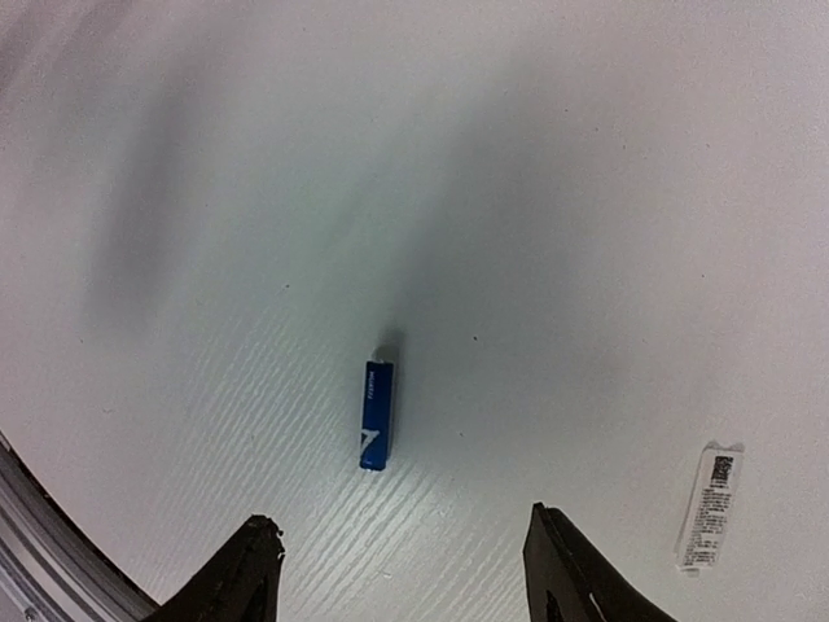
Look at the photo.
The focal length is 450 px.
Moving straight along its axis, the tool tip reaches the level of the battery after 7 centimeters.
The side offset from the fingertips to the battery works out to 1 centimeter left.
